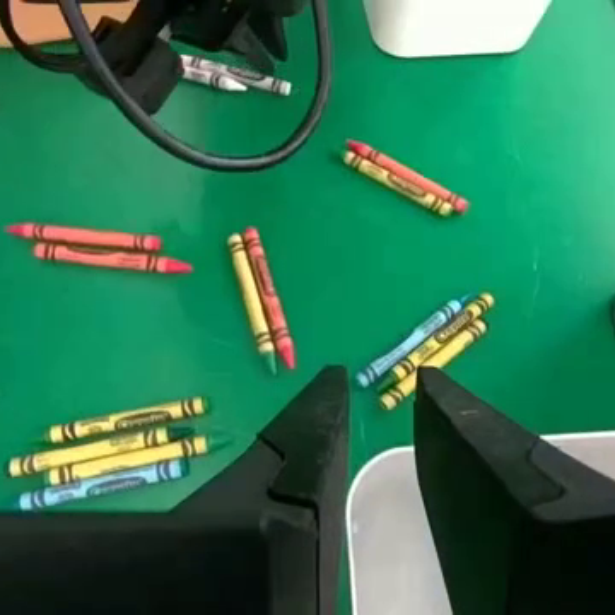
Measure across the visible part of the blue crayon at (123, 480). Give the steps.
Real size ~ 8.2 cm
Opposite edges: (17, 505), (187, 466)
Apparent size = sqrt((187 - 17)**2 + (505 - 466)**2) = 174 px
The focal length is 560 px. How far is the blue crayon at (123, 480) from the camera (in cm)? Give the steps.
Distance = focal length * real size / apparent size = 560 * 8.2 / 174 = 26.4 cm
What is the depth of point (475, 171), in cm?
37.5
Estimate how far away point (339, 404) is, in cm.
8.8
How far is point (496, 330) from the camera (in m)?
0.328
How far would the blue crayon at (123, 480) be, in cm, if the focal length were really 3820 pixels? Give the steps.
Distance = focal length * real size / apparent size = 3820 * 8.2 / 174 = 180.0 cm
